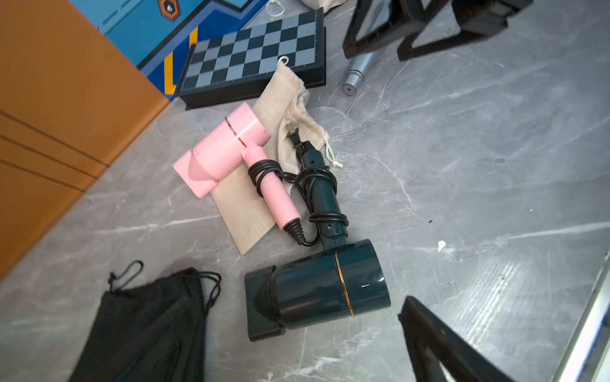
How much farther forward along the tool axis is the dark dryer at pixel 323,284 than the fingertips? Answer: 0.088 metres ahead.
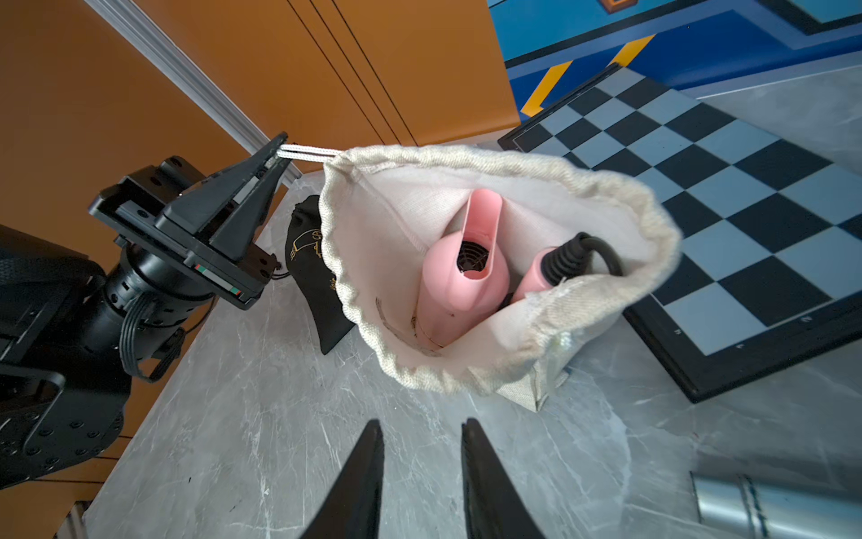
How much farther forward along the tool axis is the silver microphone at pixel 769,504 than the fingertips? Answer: 0.027 metres ahead.
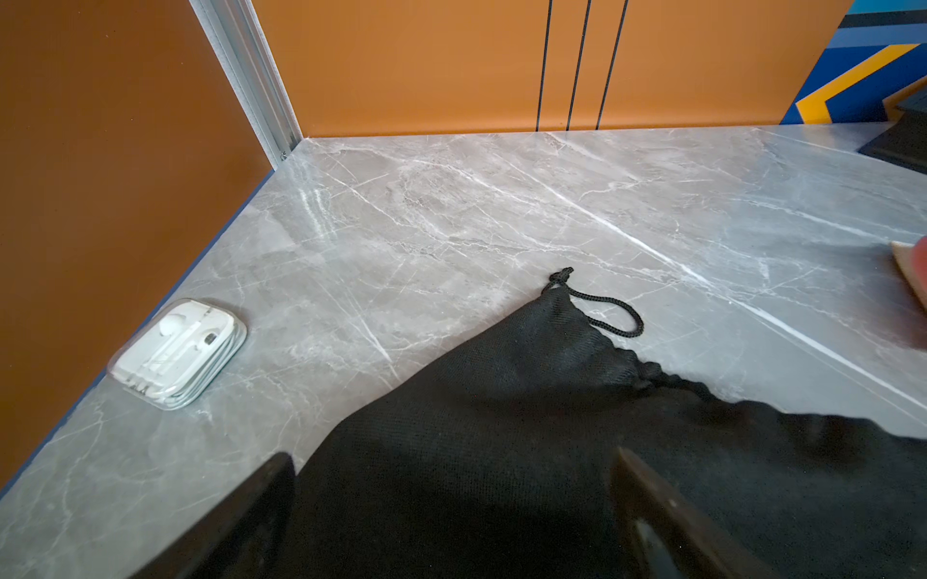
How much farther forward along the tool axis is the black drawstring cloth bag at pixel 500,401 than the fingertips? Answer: 0.046 metres ahead.
